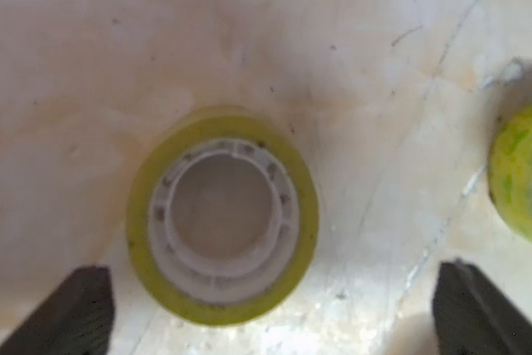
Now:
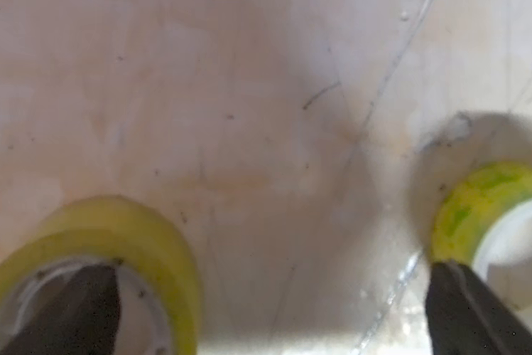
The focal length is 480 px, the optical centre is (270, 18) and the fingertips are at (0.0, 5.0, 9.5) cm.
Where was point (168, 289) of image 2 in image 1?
[299, 173]
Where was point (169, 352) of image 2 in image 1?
[293, 228]
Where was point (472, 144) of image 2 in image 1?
[524, 85]
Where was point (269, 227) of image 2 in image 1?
[361, 142]
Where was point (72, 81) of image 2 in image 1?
[207, 7]
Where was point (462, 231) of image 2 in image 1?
[522, 147]
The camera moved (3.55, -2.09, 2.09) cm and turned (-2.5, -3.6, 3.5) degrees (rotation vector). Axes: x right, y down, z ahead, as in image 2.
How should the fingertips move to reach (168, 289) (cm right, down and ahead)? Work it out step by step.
In image 1: (299, 173)
Lens distortion: small
Without the rotation = (299, 173) rotated by (2.5, 3.6, -3.5) degrees = (338, 148)
Shift in x = 338 - 168 = 170 px
Pixels from centre = 338 - 270 = 68 px
Depth = (focal length · move right - pixels from centre · move ahead) / shift = (480 · 3.55 - 68 · 2.09) / 170 = (1704 - 142.12) / 170 = 1561.88 / 170 = 9.2 cm
Right of the camera ≈ -1.9 cm
Down from the camera ≈ 4.9 cm
From the fingertips = (right, down, depth) - fingertips = (-1.9, 4.9, 9.2) - (0.0, 5.0, 9.5) = (-1.9, -0.1, -0.3) cm
Between the fingers? yes
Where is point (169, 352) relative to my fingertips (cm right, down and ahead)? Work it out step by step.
In image 1: (293, 228)
Lens distortion: small
Without the rotation = (293, 228) rotated by (2.5, 3.6, -3.5) degrees = (335, 202)
Shift in x = 335 - 169 = 166 px
Pixels from centre = 335 - 270 = 65 px
Depth = (focal length · move right - pixels from centre · move ahead) / shift = (480 · 3.55 - 65 · 2.09) / 166 = (1704 - 135.85) / 166 = 1568.15 / 166 = 9.4 cm
Right of the camera ≈ -2.0 cm
Down from the camera ≈ 6.1 cm
From the fingertips = (right, down, depth) - fingertips = (-2.0, 6.1, 9.4) - (0.0, 5.0, 9.5) = (-2.0, 1.1, -0.1) cm
Between the fingers? maybe
